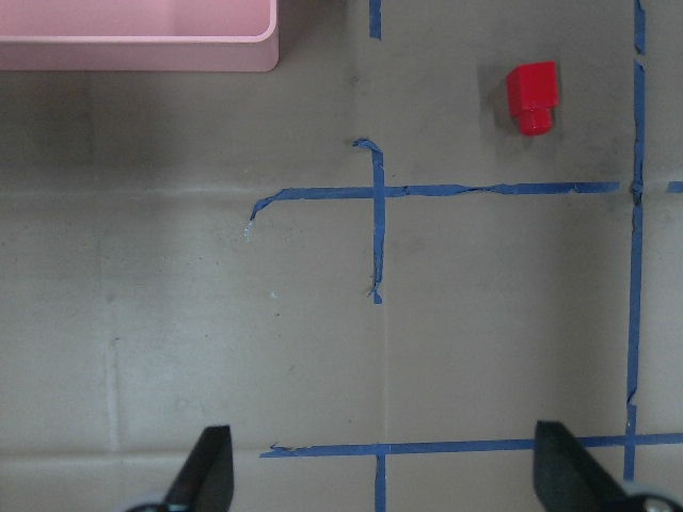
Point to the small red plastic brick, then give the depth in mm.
(531, 94), 413 millimeters
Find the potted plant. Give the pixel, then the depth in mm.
No potted plant in view.
